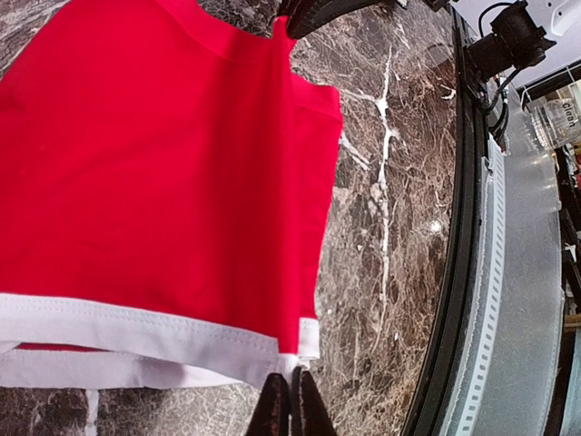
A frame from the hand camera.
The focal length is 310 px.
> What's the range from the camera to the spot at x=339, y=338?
176 mm.
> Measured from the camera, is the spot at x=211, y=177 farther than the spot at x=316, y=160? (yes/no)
No.
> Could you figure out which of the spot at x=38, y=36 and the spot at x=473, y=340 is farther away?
The spot at x=473, y=340.
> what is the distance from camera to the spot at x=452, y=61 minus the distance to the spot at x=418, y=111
96 mm.
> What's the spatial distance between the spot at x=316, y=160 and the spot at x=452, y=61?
355 mm.
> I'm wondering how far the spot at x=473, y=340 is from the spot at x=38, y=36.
400 mm.
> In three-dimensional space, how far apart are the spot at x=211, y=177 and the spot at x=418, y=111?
229 mm.
